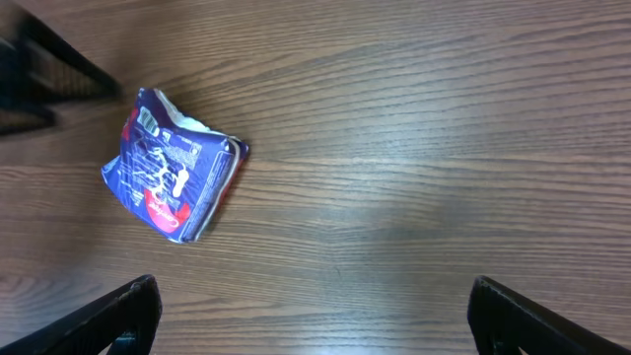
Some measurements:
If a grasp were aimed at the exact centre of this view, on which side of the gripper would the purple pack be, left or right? Left.
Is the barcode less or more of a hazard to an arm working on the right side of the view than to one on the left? Less.
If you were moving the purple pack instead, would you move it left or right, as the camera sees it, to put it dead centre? Right.
